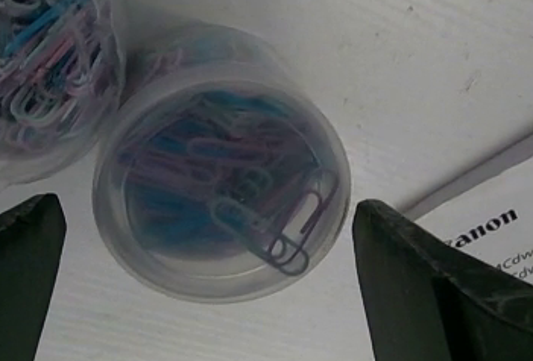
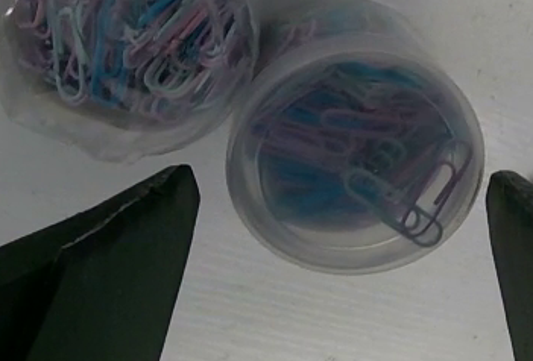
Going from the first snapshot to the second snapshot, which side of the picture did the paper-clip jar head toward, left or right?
right
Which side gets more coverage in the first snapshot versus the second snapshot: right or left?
right
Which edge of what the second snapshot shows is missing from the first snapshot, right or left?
left
